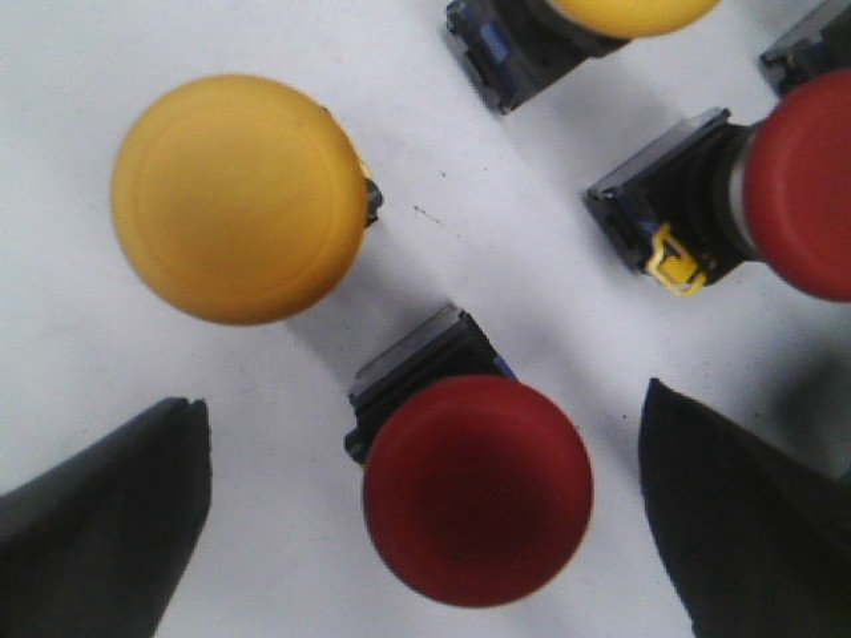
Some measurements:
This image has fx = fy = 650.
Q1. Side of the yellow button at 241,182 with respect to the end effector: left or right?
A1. Left.

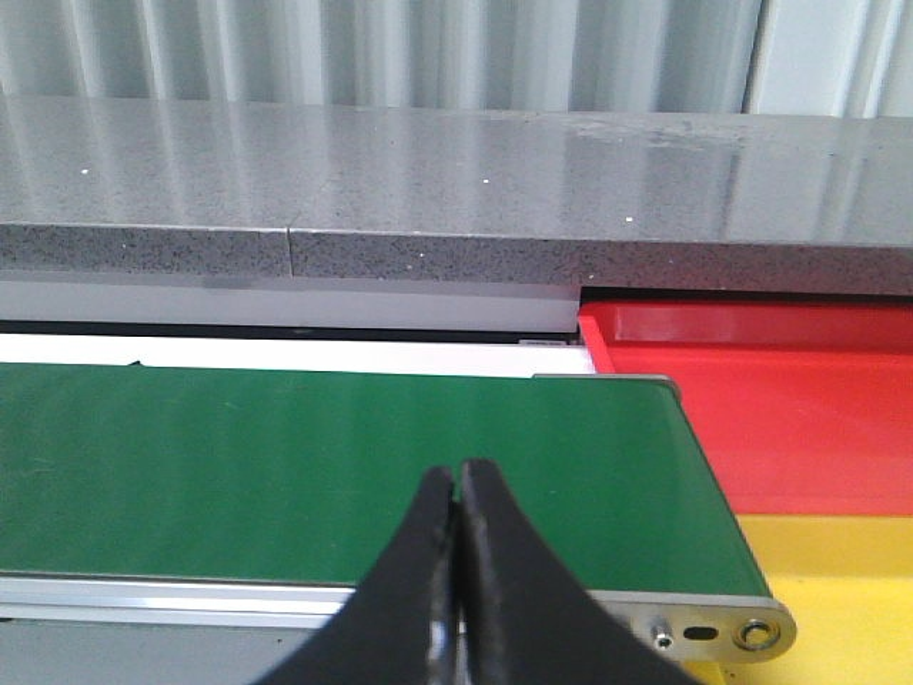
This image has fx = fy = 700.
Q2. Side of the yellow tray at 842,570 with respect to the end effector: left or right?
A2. Right.

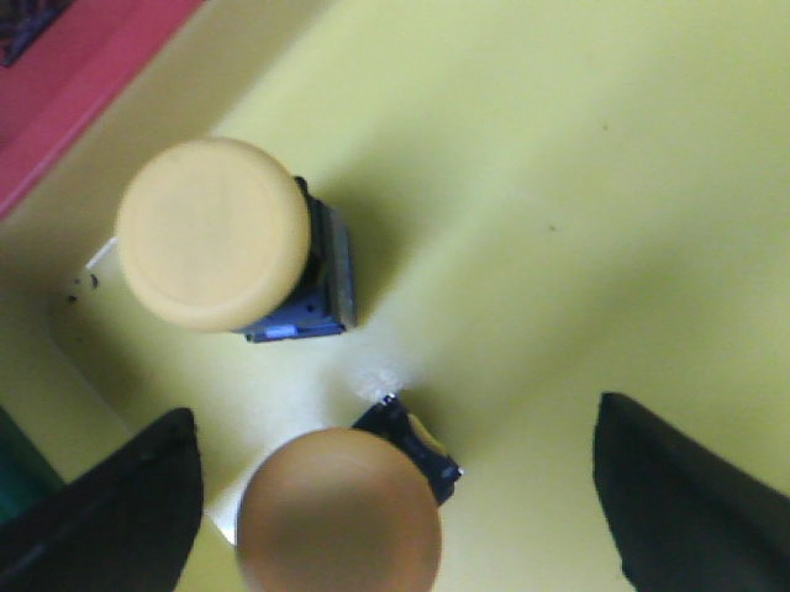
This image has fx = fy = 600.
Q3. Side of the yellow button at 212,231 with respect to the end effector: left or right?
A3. Left.

